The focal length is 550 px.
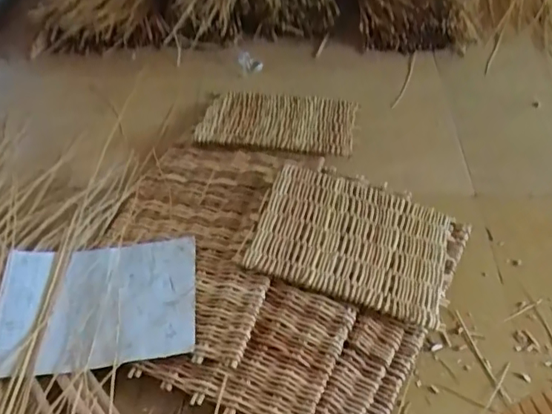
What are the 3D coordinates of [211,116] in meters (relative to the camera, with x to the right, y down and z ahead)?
(-0.142, -0.199, 1.216)

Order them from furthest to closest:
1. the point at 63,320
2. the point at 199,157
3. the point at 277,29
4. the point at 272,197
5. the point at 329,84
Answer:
1. the point at 277,29
2. the point at 329,84
3. the point at 199,157
4. the point at 272,197
5. the point at 63,320

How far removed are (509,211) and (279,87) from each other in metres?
0.573

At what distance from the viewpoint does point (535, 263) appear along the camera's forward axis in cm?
98.0

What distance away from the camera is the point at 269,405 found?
76.3 cm

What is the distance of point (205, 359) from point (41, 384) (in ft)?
0.789

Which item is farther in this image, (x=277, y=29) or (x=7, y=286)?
(x=277, y=29)

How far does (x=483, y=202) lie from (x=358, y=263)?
35.3 cm

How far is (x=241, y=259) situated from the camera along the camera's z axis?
34.86 inches

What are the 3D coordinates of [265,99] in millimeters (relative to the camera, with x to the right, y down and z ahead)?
(-24, -243, 1247)

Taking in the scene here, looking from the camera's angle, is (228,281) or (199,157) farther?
(199,157)

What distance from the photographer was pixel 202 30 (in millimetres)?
1417

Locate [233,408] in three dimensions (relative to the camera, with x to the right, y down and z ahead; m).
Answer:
(-0.059, 0.280, 0.766)

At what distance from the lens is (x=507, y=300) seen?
3.046 feet

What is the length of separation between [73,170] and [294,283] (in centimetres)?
52.0

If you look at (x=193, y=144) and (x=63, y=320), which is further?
(x=193, y=144)

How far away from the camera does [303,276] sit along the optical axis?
2.876ft

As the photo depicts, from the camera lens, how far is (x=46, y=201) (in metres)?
1.119

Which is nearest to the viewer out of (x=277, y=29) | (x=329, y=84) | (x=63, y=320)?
(x=63, y=320)

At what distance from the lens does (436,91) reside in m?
1.322

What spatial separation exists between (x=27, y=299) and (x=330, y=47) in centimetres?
93.1

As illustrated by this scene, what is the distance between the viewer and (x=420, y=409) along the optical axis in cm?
81.3

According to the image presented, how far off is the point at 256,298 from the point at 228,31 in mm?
908
